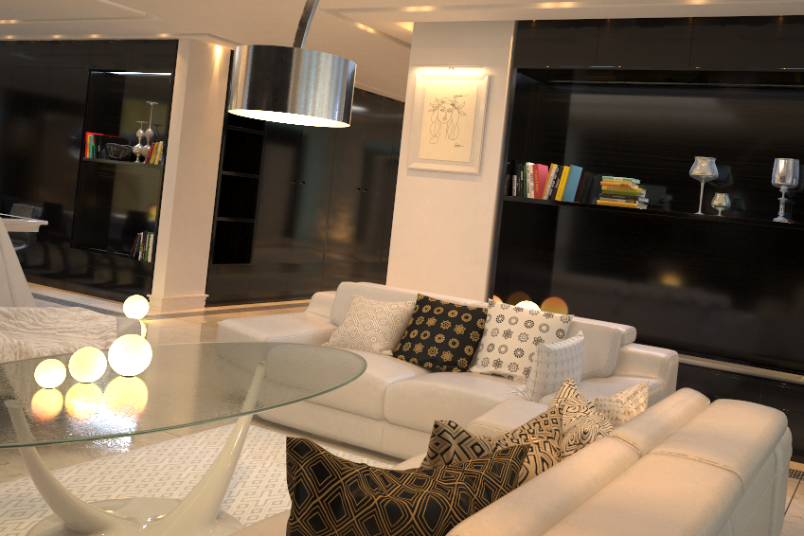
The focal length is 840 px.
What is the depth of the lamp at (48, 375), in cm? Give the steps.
Edges: (34, 373), (66, 373)
Actual size ≈ 10.2 cm
Size in pixels = 66 − 34 = 32 px
Depth = focal length × actual size / size in pixels = 840 × 10.2 / 32 = 267.8 cm
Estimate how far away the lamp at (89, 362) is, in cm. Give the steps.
Edges: (68, 364), (107, 364)
Actual size ≈ 12.9 cm
Size in pixels = 107 − 68 = 39 px
Depth = focal length × actual size / size in pixels = 840 × 12.9 / 39 = 277.8 cm
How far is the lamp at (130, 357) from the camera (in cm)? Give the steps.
Edges: (107, 355), (152, 355)
Actual size ≈ 15.5 cm
Size in pixels = 152 − 107 = 45 px
Depth = focal length × actual size / size in pixels = 840 × 15.5 / 45 = 289.3 cm
